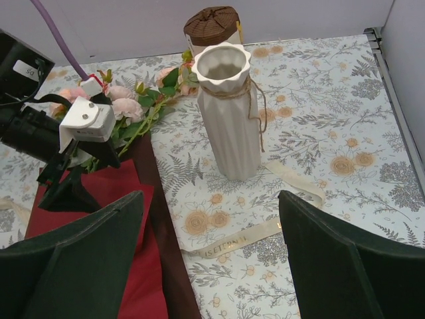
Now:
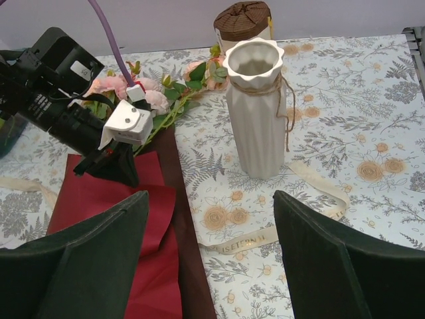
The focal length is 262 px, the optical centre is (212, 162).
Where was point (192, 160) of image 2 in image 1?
[170, 166]
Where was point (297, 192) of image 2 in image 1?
[275, 191]
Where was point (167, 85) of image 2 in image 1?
[141, 92]
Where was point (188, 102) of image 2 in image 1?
[163, 108]
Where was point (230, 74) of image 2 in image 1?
[199, 79]
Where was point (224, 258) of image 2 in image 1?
[207, 262]
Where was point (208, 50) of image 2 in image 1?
[180, 55]
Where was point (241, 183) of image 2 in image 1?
[220, 185]
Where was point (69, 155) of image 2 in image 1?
[40, 168]
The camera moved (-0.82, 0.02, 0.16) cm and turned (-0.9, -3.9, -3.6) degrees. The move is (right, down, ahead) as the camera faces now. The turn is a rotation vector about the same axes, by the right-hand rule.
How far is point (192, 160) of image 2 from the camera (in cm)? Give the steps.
Same point in image 1: (170, 166)
Lens distortion: small
Corrected for the turn = (170, 166) rotated by (0.9, 3.9, 3.6) degrees = (188, 160)
Shift in x = 188 - 192 = -4 px, too small to triangulate
Depth by eye ≈ 53.2 cm
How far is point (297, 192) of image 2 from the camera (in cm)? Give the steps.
Same point in image 1: (275, 191)
Lens distortion: small
Corrected for the turn = (275, 191) rotated by (0.9, 3.9, 3.6) degrees = (292, 192)
Shift in x = 292 - 297 = -5 px, too small to triangulate
Depth by eye ≈ 45.5 cm
